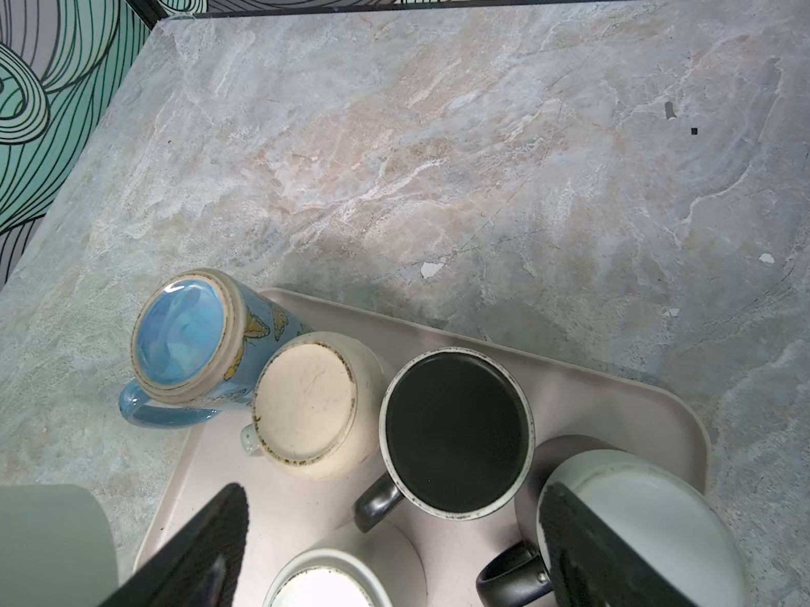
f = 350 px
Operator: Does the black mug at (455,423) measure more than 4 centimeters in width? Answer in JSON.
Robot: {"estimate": true}
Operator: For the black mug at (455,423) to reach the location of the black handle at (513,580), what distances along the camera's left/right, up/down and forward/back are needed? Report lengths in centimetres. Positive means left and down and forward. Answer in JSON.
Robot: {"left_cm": -3.0, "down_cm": 7.7, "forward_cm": 0.0}
